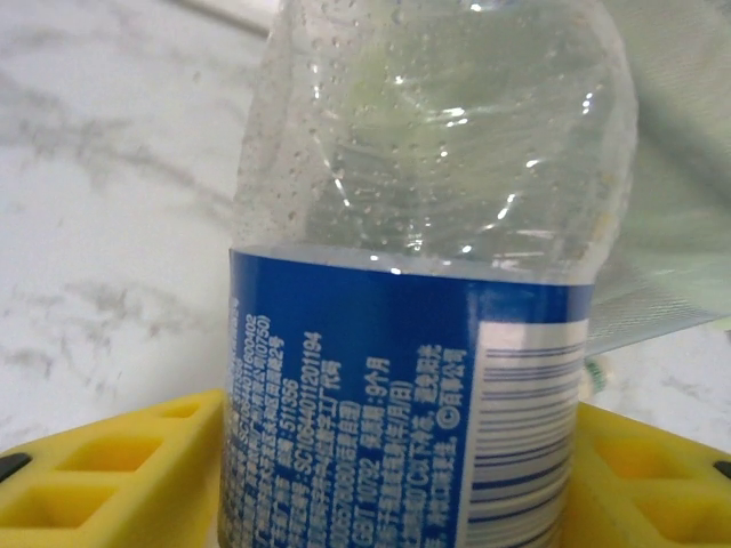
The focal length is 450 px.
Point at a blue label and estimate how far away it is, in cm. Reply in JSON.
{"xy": [363, 442], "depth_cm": 5.4}
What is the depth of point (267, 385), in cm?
6.0
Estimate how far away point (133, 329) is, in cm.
30.4
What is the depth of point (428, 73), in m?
0.150
